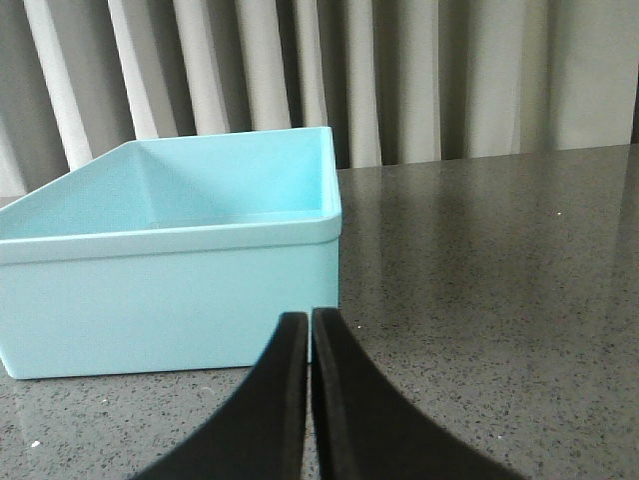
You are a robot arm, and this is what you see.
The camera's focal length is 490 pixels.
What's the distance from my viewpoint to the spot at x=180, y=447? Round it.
6 cm

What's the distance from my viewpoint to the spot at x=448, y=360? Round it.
31 cm

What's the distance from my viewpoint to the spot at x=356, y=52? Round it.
71 cm

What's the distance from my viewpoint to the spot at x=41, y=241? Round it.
28 cm

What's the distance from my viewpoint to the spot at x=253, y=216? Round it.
59 cm

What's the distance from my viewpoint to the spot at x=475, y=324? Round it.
35 cm

